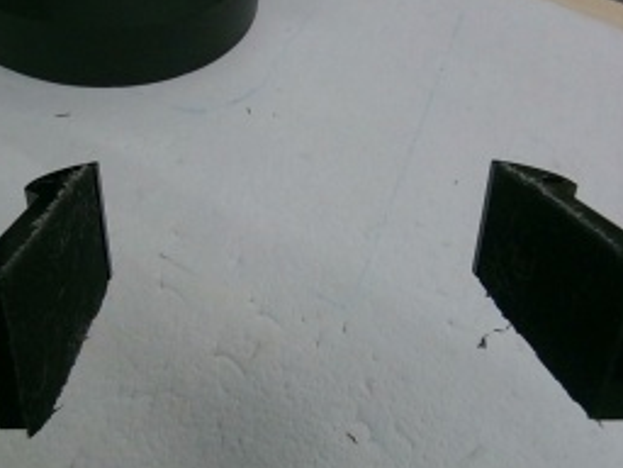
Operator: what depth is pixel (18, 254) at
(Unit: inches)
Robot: 2.8 in
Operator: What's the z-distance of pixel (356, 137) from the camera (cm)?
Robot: 22.8 cm
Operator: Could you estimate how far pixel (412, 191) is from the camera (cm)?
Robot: 21.7 cm
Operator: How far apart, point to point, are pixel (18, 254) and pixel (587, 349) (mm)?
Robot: 87 mm
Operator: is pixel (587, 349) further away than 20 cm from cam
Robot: no
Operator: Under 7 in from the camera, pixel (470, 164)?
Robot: no
